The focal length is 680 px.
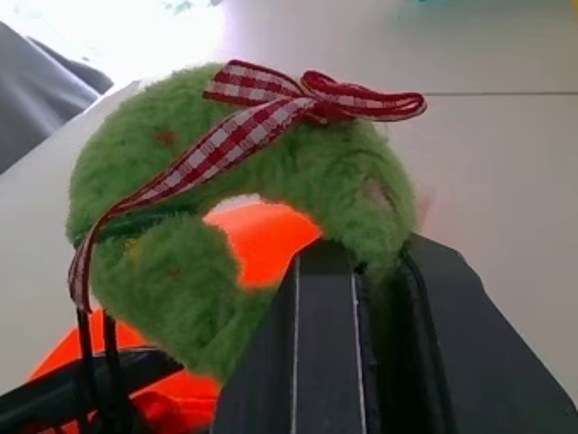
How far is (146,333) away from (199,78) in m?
0.043

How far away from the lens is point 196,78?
0.373 feet

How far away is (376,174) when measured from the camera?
9.7 cm

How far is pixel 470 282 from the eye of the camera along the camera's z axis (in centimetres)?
7.9

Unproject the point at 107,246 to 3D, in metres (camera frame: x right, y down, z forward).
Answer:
(-0.030, 0.005, 0.111)

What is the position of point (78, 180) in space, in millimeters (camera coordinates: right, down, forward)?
(-37, -6, 120)

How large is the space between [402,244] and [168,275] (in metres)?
0.037

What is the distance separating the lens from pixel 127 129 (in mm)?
115

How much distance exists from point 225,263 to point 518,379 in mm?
53

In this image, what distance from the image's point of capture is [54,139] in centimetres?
71.5

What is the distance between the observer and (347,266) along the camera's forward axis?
85 millimetres

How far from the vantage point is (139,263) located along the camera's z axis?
10.7 centimetres

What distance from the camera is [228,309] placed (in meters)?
0.103

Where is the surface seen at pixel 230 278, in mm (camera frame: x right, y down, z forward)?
(-9, 10, 106)

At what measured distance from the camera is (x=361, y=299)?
0.077m
